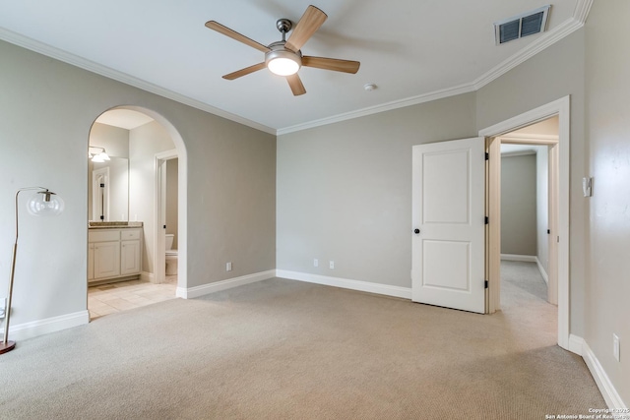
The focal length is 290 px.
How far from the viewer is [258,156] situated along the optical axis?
4805mm

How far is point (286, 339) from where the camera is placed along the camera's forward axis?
2.52m

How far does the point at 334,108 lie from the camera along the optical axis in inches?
162

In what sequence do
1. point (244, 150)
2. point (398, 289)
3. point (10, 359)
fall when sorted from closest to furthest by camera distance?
1. point (10, 359)
2. point (398, 289)
3. point (244, 150)

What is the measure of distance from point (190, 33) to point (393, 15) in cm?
166

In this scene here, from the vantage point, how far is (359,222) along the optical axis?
4230 mm

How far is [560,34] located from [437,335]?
9.01ft

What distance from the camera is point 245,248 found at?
4.57 m

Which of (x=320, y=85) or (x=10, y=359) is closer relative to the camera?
(x=10, y=359)

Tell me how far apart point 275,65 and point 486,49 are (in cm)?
197

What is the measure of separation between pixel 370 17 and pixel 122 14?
1896 millimetres

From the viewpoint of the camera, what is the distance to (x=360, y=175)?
4.22m

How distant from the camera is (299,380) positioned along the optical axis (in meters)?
1.90

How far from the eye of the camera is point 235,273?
4.39 m

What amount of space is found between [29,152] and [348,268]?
3.80m

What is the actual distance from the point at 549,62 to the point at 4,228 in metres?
4.88

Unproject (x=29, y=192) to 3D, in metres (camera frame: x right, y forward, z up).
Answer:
(-2.55, 2.54, 0.16)

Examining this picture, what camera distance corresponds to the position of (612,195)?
1.62 meters

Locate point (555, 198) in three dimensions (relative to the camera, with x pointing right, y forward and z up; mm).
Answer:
(3105, 3680, 152)

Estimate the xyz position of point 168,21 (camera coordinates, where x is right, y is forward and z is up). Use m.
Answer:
(-1.15, 2.24, 1.49)

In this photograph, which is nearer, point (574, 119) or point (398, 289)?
point (574, 119)

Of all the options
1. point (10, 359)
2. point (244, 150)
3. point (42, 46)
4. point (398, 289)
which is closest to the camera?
point (10, 359)

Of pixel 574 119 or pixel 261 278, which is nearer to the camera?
pixel 574 119
